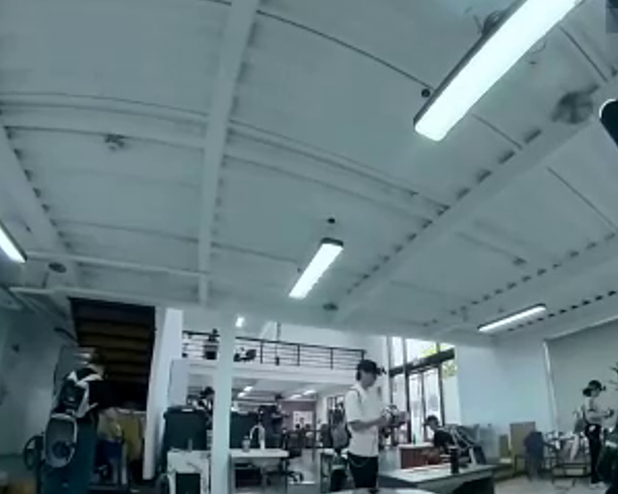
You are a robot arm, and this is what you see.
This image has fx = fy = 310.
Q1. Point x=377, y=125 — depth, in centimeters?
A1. around 207.4 centimeters

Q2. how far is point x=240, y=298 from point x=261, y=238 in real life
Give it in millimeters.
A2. around 1441 millimeters

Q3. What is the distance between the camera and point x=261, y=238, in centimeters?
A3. around 332.5 centimeters

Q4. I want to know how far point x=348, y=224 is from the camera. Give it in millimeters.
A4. around 3016 millimeters

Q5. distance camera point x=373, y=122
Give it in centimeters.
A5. around 206.8 centimeters

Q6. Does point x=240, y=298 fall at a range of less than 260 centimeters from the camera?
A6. no

